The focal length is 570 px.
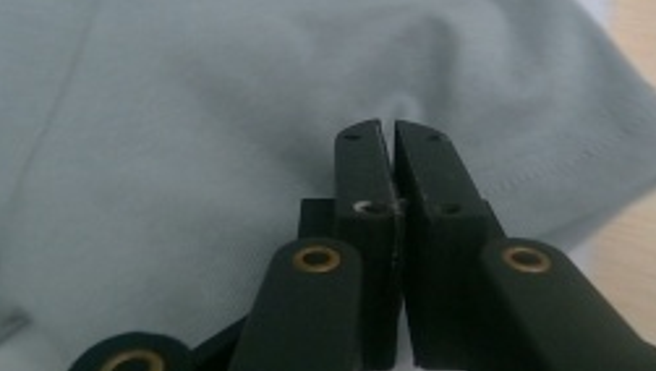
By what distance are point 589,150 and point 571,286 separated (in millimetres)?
56

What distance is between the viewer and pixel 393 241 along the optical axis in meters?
0.080

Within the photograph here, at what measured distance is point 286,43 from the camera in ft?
0.388

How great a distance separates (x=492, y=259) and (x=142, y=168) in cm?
6.4

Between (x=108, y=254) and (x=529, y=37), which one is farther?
(x=529, y=37)

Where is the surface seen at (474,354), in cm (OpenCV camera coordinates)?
(1.9, 2.2, 7.7)

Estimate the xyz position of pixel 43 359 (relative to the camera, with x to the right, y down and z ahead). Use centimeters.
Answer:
(-4.6, 2.8, 9.5)

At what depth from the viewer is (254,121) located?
11.1cm

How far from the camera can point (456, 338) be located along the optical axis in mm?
80

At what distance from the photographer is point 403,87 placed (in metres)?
0.120

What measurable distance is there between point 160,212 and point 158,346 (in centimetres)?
4.1

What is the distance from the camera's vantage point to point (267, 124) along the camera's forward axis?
11.1 centimetres

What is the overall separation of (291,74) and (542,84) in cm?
5.3

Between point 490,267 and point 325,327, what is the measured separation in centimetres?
2.3

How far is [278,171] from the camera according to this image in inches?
4.26

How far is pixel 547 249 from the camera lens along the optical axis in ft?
0.243

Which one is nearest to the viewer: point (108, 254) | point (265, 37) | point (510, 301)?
point (510, 301)

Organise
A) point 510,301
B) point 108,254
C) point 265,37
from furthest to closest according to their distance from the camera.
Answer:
1. point 265,37
2. point 108,254
3. point 510,301

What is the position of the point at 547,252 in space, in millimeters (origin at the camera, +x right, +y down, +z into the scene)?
(28, 9, 74)

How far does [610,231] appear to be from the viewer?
12.1cm

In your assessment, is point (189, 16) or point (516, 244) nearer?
point (516, 244)

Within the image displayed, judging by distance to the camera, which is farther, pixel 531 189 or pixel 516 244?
pixel 531 189

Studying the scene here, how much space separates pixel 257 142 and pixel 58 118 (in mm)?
39
